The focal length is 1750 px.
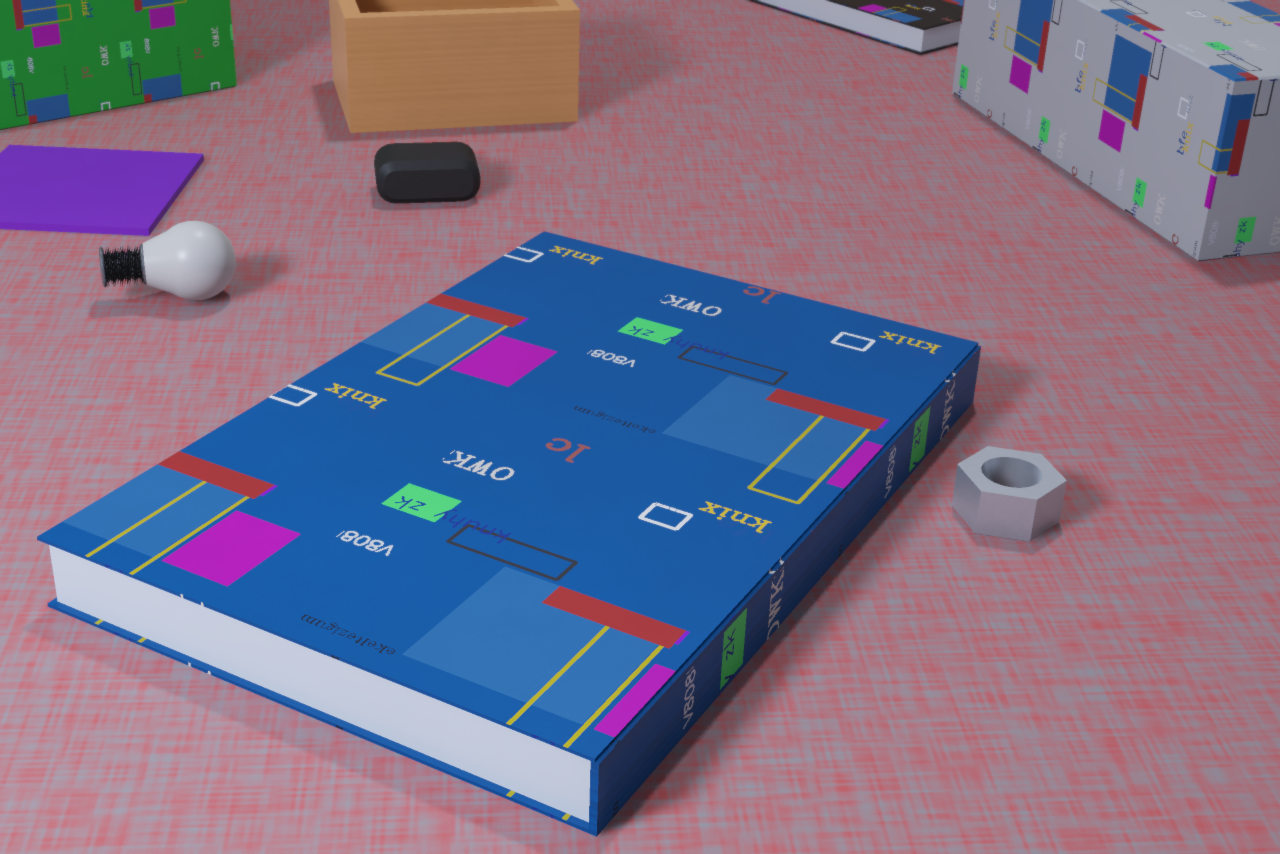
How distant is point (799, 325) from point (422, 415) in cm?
12.7

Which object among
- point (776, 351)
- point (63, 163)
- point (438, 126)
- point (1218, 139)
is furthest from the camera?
point (438, 126)

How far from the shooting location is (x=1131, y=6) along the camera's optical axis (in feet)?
2.276

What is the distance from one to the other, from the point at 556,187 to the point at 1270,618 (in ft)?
1.128

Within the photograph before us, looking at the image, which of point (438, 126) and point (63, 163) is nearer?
point (63, 163)

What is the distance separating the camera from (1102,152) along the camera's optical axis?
0.698m

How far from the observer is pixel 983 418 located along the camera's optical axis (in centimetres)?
53.4

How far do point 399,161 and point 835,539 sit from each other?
0.923 feet

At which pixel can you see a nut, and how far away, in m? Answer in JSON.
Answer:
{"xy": [1008, 493], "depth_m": 0.469}

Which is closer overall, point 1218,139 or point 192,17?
point 1218,139

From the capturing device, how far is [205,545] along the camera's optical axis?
16.56 inches

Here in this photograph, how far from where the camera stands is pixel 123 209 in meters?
0.648

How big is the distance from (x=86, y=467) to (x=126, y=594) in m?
0.086

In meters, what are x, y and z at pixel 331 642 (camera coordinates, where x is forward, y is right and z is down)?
(0.388, -0.068, 0.048)

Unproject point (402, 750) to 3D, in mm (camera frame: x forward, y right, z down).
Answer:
(387, -53, 72)

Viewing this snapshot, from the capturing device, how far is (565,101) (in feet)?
2.475

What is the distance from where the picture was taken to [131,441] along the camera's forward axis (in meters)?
0.504

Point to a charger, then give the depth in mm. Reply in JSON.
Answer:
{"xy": [426, 172], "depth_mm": 663}

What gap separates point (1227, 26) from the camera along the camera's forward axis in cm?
67.3
